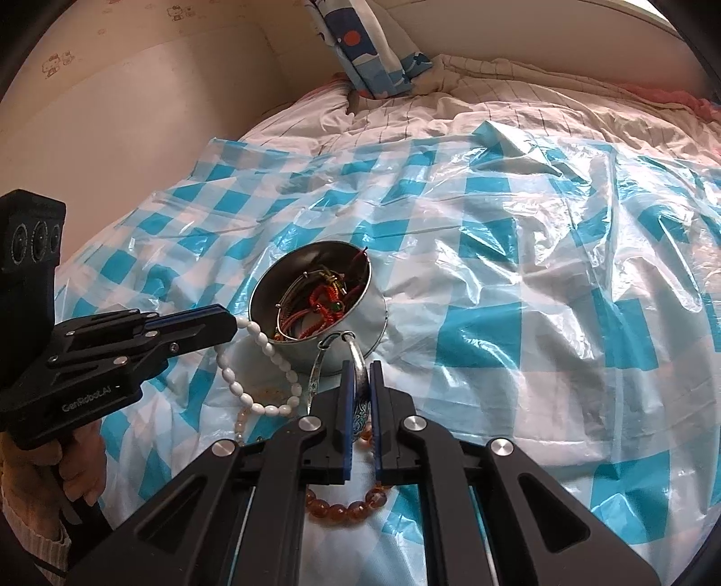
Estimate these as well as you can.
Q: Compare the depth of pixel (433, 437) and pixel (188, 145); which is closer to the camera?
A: The nearer one is pixel (433, 437).
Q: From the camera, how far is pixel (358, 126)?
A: Around 24.4 inches.
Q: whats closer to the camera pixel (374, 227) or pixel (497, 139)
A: The nearer one is pixel (374, 227).
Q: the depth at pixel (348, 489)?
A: About 5.2 inches.
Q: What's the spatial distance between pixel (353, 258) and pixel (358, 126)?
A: Just about 23.3 inches.
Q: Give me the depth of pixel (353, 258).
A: The depth is 8.2 inches.
